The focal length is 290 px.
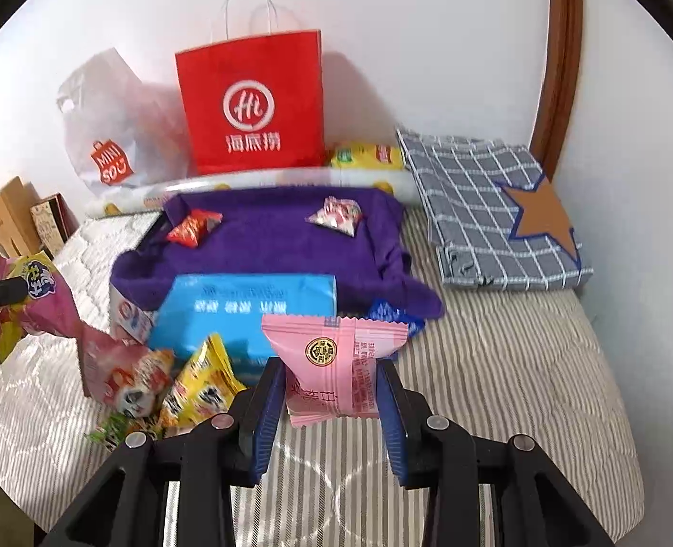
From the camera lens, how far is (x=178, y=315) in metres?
0.22

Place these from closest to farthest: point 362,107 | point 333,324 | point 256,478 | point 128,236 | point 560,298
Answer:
1. point 256,478
2. point 333,324
3. point 560,298
4. point 128,236
5. point 362,107

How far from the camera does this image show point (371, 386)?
0.358ft

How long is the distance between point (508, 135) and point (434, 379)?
54.9cm

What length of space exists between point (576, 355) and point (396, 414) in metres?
0.32

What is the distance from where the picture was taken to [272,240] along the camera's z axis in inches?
14.82

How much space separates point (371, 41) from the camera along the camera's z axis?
1.318 feet

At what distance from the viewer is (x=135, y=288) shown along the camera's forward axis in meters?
0.27

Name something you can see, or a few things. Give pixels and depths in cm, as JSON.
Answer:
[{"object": "pink-white packet", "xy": [336, 215], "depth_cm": 38.8}, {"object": "red paper bag", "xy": [253, 106], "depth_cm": 39.0}, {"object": "yellow packet", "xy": [202, 387], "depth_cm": 17.4}, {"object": "striped quilt", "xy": [491, 372], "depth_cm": 24.6}, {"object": "flat pink packet", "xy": [339, 363], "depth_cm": 10.5}, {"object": "blue box", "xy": [247, 315], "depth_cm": 21.8}]

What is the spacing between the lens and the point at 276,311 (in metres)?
0.22

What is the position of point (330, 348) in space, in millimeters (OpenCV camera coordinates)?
(-2, 27, 104)

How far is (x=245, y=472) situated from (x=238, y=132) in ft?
1.57

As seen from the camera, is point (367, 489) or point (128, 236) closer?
point (367, 489)

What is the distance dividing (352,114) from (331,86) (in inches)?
2.72

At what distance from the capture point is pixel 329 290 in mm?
243

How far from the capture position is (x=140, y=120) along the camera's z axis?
14.45 inches

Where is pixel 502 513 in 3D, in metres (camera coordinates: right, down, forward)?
(0.043, 0.060, 0.046)

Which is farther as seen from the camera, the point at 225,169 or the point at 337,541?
the point at 225,169
